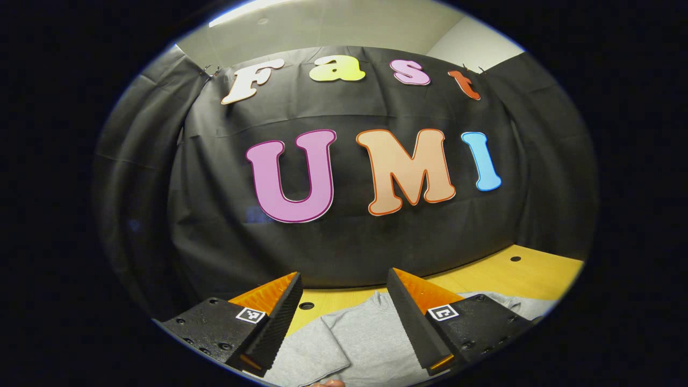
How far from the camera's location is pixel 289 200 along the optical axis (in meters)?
0.54

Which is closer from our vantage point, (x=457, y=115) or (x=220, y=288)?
(x=220, y=288)

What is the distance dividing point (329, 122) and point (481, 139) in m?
0.66

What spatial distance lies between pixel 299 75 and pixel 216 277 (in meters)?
1.03

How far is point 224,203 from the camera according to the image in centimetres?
51.7

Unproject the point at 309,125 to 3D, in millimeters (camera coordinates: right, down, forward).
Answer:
(-119, -285, 554)

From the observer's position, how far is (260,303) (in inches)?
3.06

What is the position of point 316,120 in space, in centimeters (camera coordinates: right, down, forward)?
(-9.7, -30.8, 55.7)

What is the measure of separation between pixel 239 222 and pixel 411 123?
75.1cm

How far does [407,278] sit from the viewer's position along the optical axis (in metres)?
0.12

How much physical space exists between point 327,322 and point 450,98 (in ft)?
3.58

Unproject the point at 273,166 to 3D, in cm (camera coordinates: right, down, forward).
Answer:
(-23.5, -11.3, 54.0)

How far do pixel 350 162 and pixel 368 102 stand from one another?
0.30 m

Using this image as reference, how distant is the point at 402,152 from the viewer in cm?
54.8

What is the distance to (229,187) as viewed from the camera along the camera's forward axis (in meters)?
0.52

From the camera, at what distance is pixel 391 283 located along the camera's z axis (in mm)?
129

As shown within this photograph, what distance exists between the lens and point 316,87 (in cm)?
56.5

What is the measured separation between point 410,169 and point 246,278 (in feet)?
2.50

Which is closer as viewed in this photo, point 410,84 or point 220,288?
point 220,288

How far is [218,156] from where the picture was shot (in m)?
0.52
